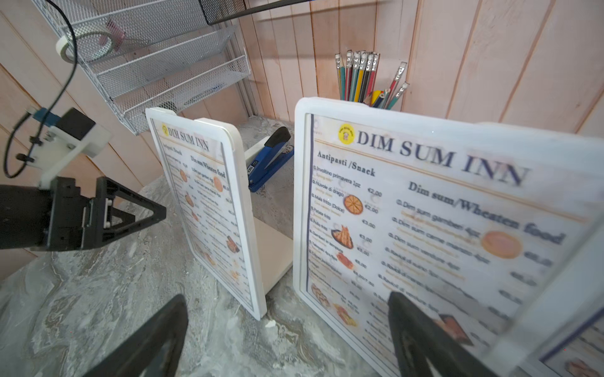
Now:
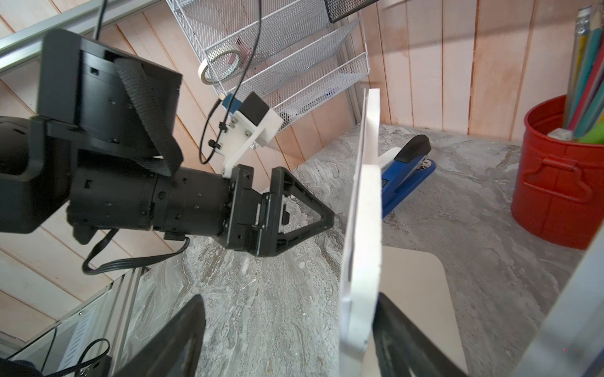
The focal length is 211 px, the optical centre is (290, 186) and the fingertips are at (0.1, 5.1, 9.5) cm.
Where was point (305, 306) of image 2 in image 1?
[189, 267]
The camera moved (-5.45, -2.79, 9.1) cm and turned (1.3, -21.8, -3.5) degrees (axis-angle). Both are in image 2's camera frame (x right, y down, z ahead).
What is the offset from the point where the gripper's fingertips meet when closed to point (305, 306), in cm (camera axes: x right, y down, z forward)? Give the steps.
In image 1: (189, 267)
Lens distortion: small
With the camera's turn undone = (189, 267) rotated by (-1.3, 21.8, 3.5) degrees = (271, 261)
Shift in y = 261 - 306 = -45 px
Pixels from centre = 261 - 186 = 75 px
Depth = (focal length * move down - pixels from centre * move ahead) / shift = (211 * (-2.79) - 75 * 9.1) / (-45) = (-588.69 - 682.5) / (-45) = -1271.19 / (-45) = 28.2 cm
Right of the camera: about 2.2 cm
Down from the camera: about 15.1 cm
Offset = (right, down, depth) - fingertips = (2.2, 15.1, 28.2) - (0.1, 5.1, 9.5) = (2.1, 10.0, 18.7) cm
Between the fingers? no
